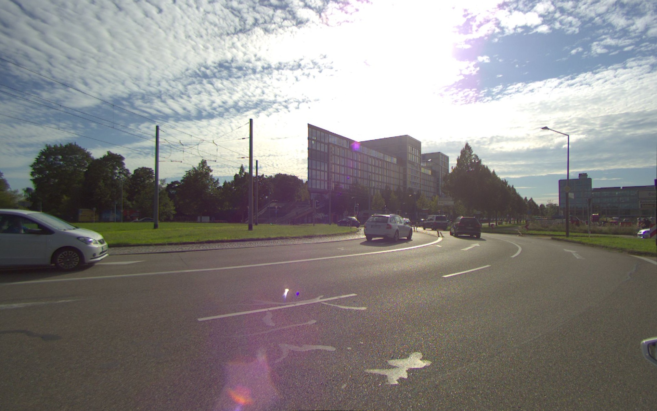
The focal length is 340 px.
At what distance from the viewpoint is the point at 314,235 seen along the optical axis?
18763mm

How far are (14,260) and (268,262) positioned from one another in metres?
5.84

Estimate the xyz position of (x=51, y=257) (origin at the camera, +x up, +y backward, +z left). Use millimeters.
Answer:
(-1122, -8028, 6659)

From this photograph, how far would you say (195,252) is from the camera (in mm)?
11485

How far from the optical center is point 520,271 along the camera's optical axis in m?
8.87

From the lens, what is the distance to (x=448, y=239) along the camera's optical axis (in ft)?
61.7

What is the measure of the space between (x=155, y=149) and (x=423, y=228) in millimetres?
24513

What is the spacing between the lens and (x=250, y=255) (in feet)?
35.8

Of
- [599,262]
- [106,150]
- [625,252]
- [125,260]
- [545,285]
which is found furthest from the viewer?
[106,150]

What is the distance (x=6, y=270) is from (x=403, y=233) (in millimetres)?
17015

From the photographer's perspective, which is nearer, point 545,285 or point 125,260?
point 545,285

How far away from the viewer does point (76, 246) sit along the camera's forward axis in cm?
874

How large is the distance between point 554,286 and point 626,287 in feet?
5.15

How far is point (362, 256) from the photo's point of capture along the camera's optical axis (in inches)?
439

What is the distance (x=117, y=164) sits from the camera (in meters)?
75.6

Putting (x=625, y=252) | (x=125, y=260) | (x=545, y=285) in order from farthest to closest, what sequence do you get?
(x=625, y=252) > (x=125, y=260) > (x=545, y=285)

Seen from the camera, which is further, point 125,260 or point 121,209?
point 121,209

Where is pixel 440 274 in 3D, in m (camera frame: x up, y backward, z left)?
(-1.54, -8.19, -2.66)

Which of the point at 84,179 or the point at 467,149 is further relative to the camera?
the point at 84,179

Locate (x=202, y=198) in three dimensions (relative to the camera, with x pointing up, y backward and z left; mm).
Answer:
(1950, -68453, 26128)

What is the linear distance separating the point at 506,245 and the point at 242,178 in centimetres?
6254

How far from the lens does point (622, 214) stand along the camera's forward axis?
18.5 meters

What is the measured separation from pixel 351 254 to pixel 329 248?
186 centimetres
